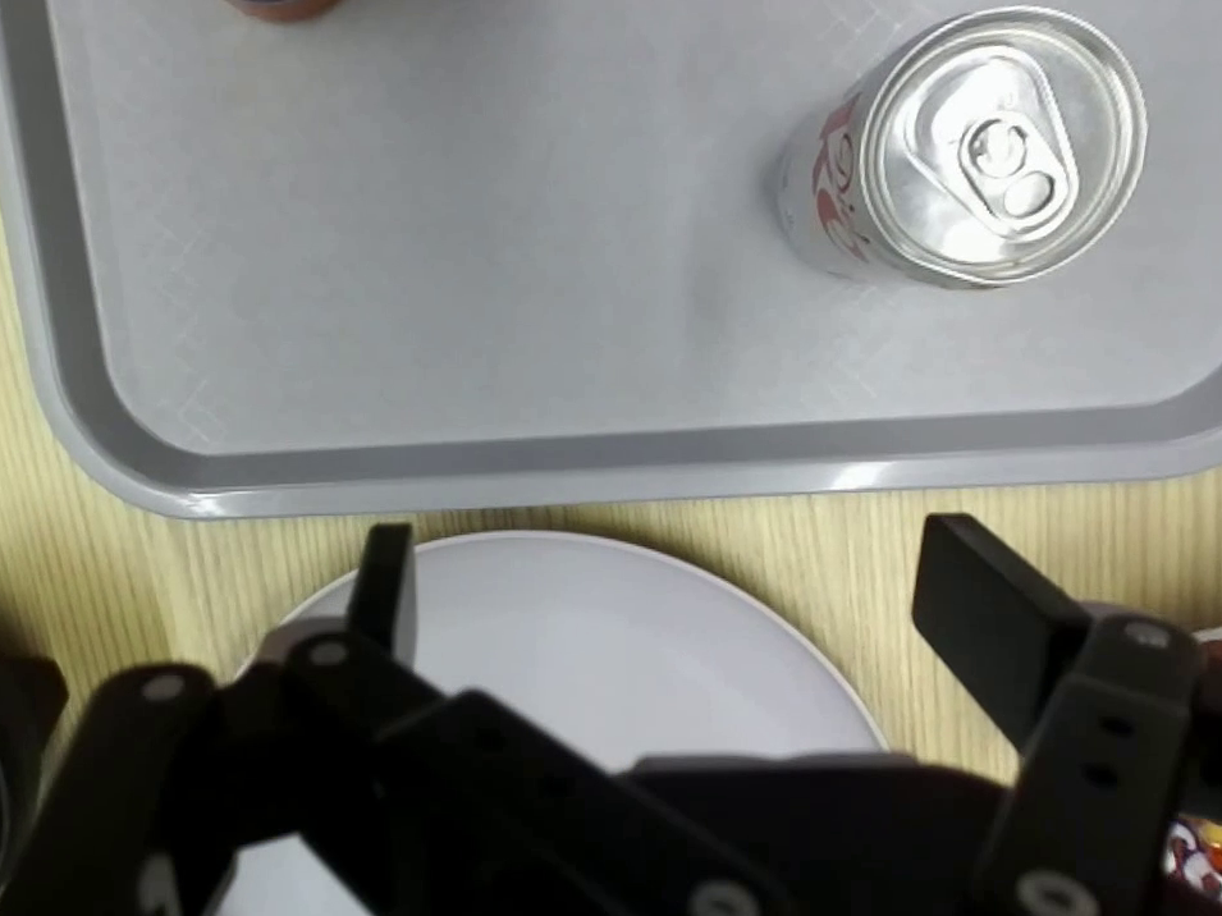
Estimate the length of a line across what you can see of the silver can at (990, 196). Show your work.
True size: about 5.4 cm
Endpoints: (892, 56), (1044, 273)
Size in pixels = sqrt((1044 - 892)^2 + (273 - 56)^2) = 265 px
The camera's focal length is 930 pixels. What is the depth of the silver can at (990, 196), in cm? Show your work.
Distance from the camera = focal length * true size / size in pixels = 930 * 5.4 / 265 = 19.0 cm
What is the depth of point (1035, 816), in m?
0.076
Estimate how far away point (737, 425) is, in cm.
31.0
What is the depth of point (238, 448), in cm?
33.4
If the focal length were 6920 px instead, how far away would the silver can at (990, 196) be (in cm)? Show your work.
Distance from the camera = focal length * true size / size in pixels = 6920 * 5.4 / 265 = 141.0 cm
